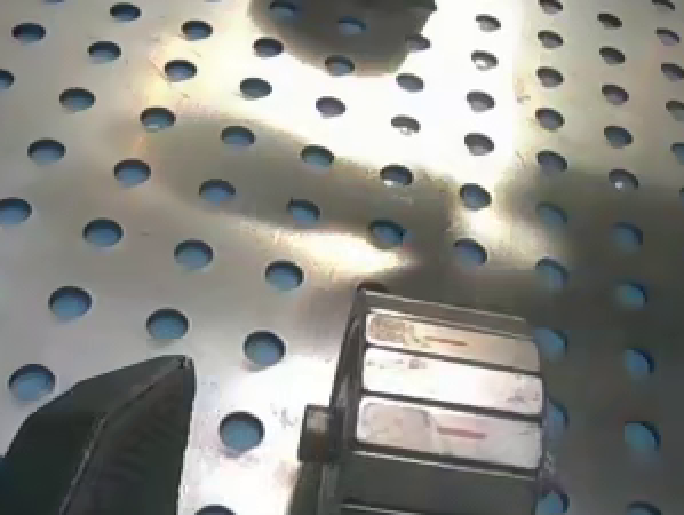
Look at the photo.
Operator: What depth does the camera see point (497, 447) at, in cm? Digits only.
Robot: 10
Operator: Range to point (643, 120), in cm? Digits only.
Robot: 19
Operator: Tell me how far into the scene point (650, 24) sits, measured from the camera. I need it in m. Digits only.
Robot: 0.21
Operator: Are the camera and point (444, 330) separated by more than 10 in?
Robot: no
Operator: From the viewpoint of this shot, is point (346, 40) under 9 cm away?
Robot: no
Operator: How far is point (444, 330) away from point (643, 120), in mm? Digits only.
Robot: 104
